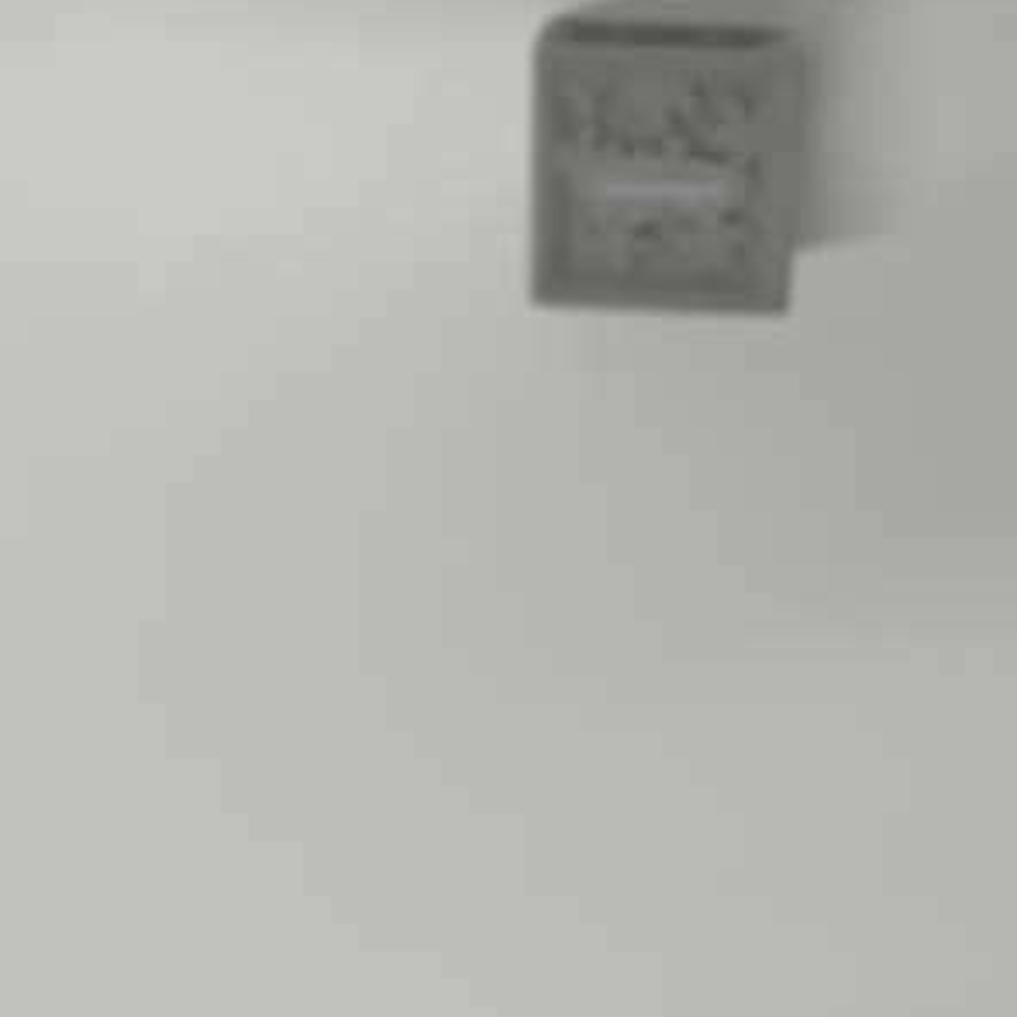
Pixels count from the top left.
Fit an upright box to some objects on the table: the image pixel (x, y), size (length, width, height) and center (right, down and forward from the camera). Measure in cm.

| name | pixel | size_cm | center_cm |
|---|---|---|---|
| gray cube | [667, 143] | [5.7, 5.2, 5.1] | [3.5, -7.8, 37.6] |

